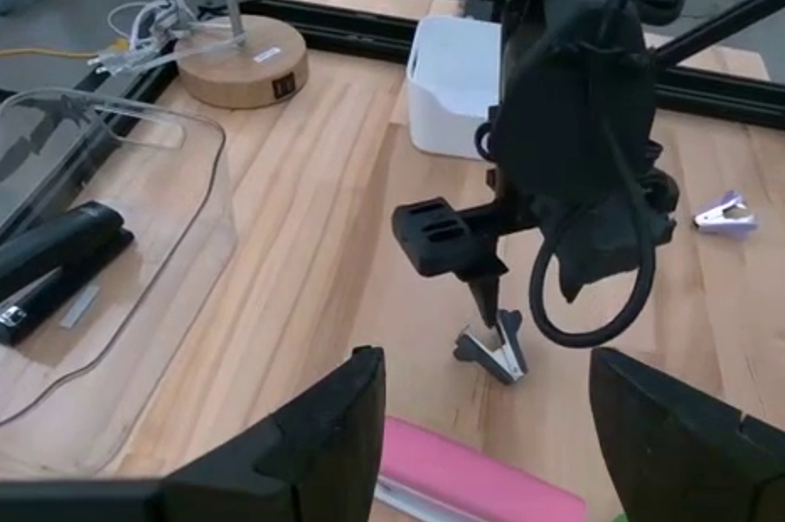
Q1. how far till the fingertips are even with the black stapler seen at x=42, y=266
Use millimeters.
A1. 273 millimeters

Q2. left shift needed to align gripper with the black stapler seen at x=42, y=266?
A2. yes

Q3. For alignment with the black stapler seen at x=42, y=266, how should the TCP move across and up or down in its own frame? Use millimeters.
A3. 300 millimeters to the left, 68 millimeters down

